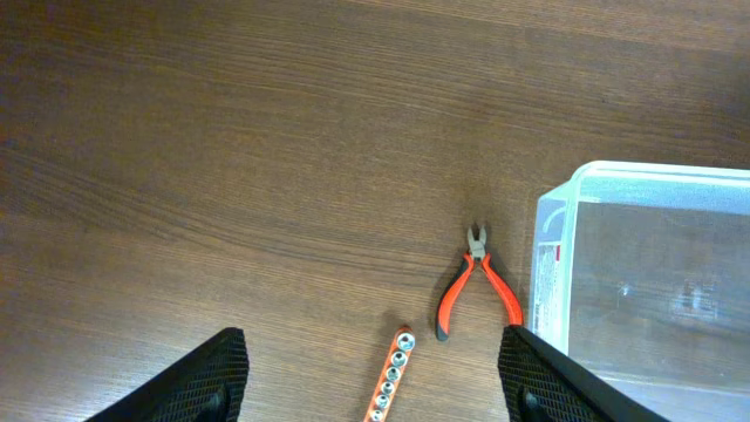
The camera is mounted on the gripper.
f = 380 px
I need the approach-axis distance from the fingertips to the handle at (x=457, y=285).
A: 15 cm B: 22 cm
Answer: B: 22 cm
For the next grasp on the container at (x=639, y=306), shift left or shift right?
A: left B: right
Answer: B: right
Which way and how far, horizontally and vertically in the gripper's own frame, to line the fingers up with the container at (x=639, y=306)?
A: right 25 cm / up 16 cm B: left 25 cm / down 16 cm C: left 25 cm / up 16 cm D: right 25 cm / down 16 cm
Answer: D: right 25 cm / down 16 cm
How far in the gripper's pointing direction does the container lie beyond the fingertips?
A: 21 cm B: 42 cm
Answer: A: 21 cm
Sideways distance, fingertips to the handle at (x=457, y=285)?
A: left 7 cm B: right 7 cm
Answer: B: right 7 cm
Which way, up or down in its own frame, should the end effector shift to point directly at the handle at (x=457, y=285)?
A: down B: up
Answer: A: down
